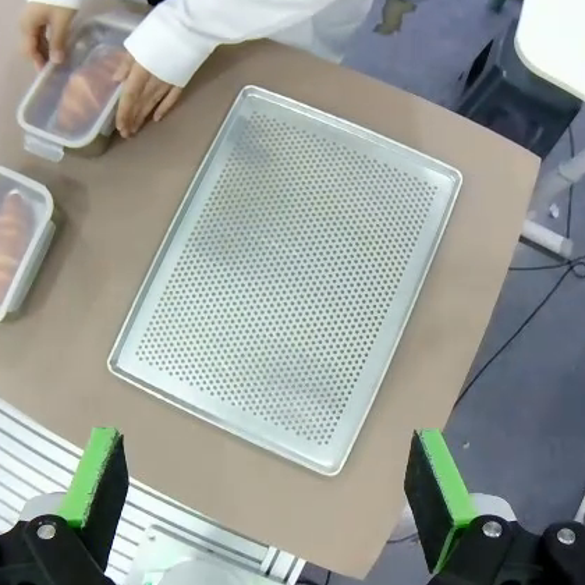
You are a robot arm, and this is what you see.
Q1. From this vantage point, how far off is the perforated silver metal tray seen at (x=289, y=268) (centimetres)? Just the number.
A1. 60.4

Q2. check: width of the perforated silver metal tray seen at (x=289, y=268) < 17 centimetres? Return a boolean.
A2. False

